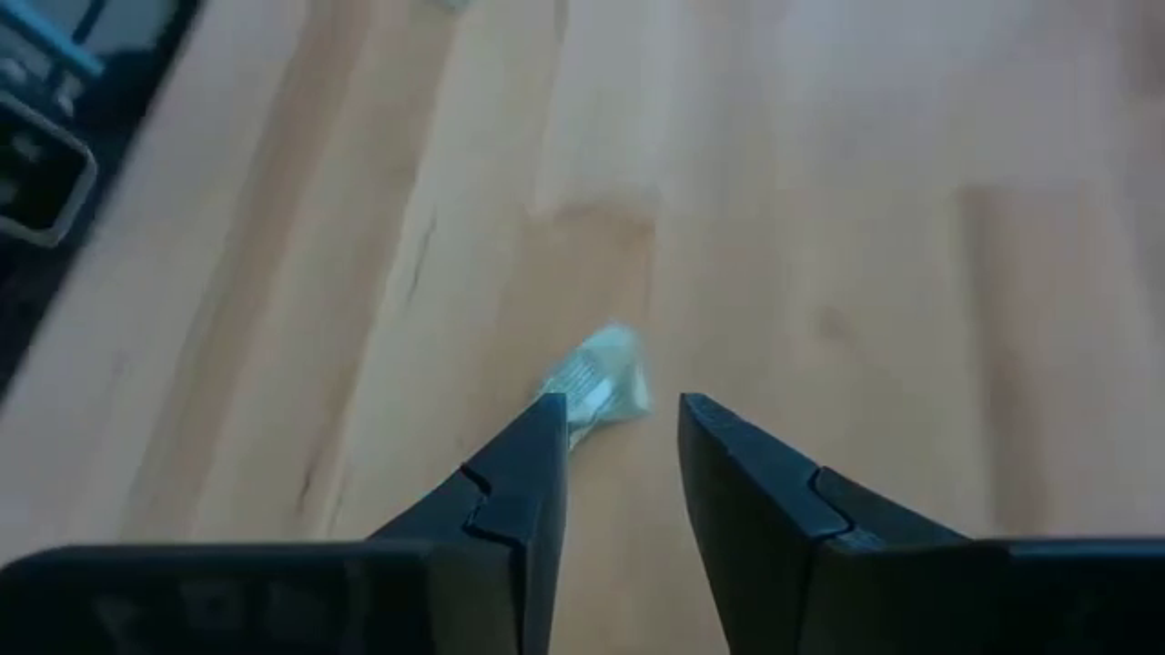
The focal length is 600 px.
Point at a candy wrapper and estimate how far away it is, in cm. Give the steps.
Position in the image: (601, 379)
Opposite edges: (579, 347), (615, 421)
Size in the image = sqrt((615 - 579)**2 + (421 - 347)**2) = 82 px
Physical size ~ 2.3 cm
Distance from the camera = focal length * physical size / size in the image = 600 * 2.3 / 82 = 16.8 cm
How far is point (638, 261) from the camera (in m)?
0.185
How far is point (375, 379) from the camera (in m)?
0.188
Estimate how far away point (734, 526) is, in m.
0.080
